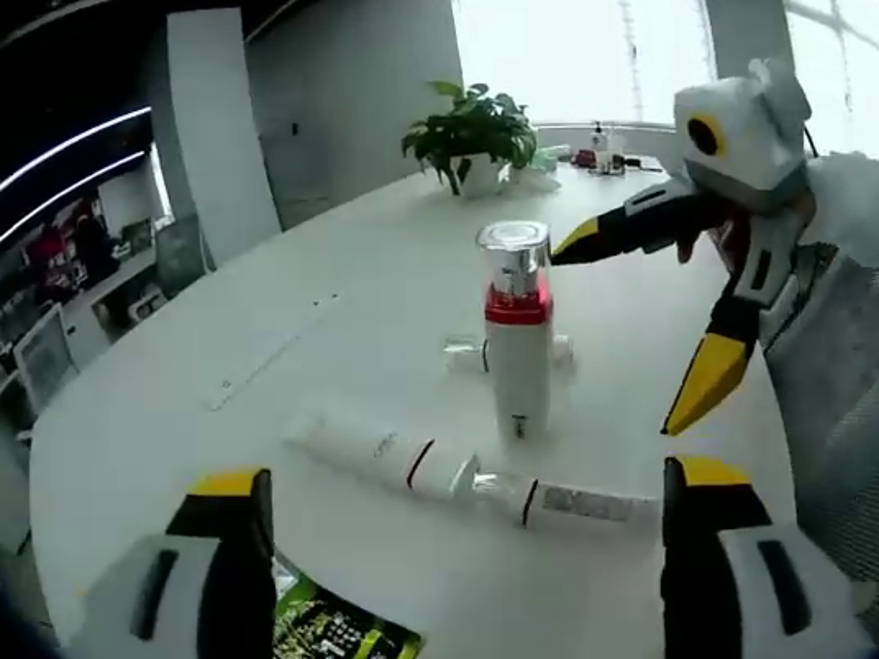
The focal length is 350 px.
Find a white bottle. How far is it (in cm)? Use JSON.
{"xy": [519, 302], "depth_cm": 18.6}
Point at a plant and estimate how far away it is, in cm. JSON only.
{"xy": [482, 125], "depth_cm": 83.5}
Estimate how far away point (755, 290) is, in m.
0.116
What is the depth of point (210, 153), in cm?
191.6
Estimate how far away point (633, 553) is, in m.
0.157
